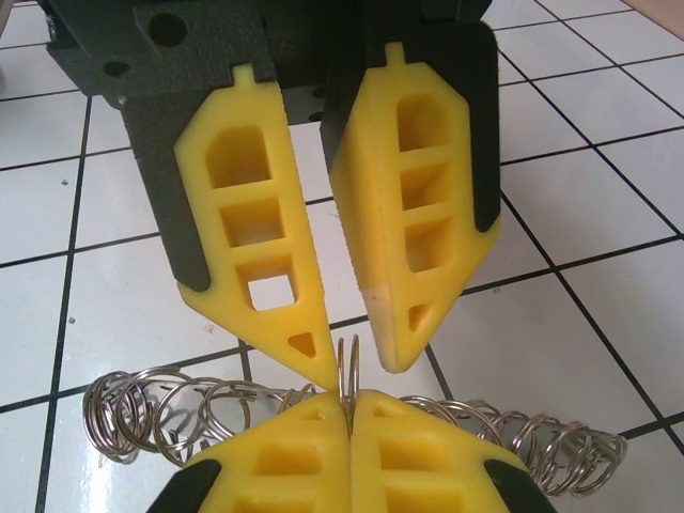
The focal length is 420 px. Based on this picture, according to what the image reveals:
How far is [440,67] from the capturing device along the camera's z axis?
81 millimetres

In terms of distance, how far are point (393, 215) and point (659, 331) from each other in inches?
9.57

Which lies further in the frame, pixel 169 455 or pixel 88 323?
pixel 88 323

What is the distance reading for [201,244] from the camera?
7.7cm

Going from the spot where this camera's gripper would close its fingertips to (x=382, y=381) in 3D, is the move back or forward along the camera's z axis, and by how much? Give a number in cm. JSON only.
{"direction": "forward", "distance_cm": 13.4}

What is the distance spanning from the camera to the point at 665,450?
0.207 meters

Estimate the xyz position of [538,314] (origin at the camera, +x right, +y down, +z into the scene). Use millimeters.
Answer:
(117, 32, 251)

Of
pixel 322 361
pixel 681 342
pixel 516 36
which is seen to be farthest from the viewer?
pixel 516 36

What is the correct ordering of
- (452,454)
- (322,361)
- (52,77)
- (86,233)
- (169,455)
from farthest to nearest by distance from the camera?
(52,77), (86,233), (169,455), (322,361), (452,454)

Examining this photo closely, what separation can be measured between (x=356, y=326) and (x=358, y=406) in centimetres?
16.6

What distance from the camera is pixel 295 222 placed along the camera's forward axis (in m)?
0.080

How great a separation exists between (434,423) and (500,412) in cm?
16.3

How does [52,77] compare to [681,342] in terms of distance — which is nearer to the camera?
[681,342]

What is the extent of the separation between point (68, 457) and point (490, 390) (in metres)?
0.214

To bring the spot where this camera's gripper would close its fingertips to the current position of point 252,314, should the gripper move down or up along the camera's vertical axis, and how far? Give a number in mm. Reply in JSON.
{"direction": "up", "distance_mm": 24}

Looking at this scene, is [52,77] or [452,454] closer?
[452,454]

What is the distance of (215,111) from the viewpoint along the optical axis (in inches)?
2.88

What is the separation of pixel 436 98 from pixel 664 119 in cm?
39.9

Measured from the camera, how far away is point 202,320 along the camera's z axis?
0.248 meters

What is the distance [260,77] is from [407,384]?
188 mm

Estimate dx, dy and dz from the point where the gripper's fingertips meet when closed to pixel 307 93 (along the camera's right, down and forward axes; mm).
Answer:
(-11, -80, 21)

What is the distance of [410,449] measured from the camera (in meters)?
0.071

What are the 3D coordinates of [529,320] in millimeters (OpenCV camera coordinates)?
(111, 35, 249)

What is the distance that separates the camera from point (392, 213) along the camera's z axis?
0.084 m

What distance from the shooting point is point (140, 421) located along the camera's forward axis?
0.197m

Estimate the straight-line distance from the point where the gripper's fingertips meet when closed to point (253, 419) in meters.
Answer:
0.136

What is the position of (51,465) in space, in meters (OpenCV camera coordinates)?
(-0.140, 0.098, 0.201)
